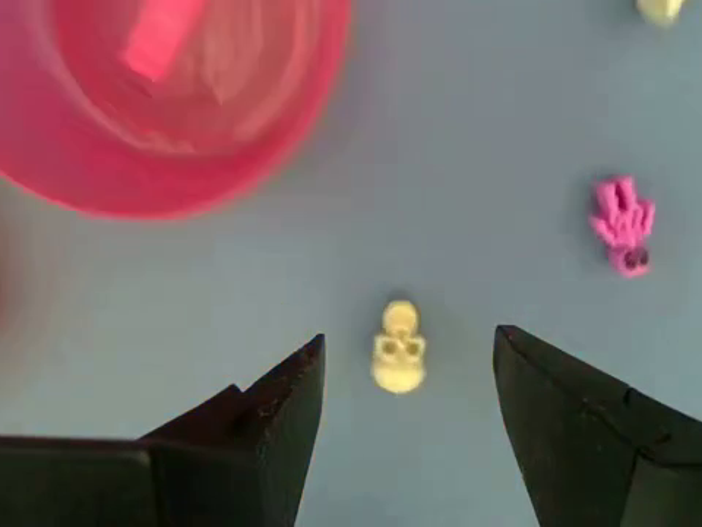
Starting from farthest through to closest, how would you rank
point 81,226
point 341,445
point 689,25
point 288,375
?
point 341,445 → point 81,226 → point 689,25 → point 288,375

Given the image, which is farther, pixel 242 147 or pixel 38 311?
pixel 38 311

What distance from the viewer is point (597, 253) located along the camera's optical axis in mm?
176

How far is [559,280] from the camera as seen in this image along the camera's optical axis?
180 millimetres

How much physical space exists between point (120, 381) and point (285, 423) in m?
0.16

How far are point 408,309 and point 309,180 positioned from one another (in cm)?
6.0

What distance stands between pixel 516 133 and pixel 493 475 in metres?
0.15

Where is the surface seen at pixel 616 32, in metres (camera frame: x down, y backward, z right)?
(-0.075, -0.152, 0.086)

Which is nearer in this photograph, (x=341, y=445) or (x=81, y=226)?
(x=81, y=226)

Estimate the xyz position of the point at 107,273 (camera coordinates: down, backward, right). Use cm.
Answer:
(0.4, -18.5, -9.5)

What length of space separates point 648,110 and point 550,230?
1.99 inches

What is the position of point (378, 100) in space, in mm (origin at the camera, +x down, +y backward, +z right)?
(-56, -162, 9)

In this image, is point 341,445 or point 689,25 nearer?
point 689,25

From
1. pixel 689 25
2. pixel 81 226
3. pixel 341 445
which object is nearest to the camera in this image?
pixel 689 25

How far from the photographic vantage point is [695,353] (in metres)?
0.19

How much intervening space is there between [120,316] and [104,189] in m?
0.07

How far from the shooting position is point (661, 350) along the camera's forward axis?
0.616 ft

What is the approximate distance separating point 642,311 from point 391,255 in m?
0.10

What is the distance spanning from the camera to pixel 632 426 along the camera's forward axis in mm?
62

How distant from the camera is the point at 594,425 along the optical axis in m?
0.07

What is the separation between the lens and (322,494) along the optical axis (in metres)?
0.22

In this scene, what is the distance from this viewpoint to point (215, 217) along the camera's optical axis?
177 millimetres

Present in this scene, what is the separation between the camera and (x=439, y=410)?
0.659ft
